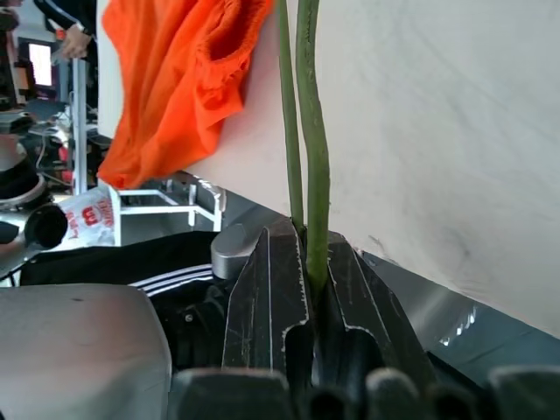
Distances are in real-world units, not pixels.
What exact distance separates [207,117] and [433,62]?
0.147 metres

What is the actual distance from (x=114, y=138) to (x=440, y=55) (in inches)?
15.70

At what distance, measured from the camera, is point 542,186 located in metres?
0.097

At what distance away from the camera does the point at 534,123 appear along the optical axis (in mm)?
97

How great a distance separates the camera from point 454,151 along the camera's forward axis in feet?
0.381

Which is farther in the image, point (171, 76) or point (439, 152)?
point (171, 76)

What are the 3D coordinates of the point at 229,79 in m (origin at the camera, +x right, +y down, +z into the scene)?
(-0.028, -0.081, 0.215)

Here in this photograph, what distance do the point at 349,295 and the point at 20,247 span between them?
47.0 centimetres

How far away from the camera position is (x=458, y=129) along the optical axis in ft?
0.375

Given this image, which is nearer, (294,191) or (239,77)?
(294,191)

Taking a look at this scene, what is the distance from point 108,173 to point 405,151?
14.21 inches

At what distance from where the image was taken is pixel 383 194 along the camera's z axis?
5.62 inches

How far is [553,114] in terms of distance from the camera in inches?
3.68

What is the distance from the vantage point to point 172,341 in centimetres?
26.1

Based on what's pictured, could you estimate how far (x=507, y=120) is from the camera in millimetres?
102

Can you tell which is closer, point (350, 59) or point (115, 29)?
point (350, 59)

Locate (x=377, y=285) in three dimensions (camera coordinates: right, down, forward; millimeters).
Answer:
(20, 15, 66)
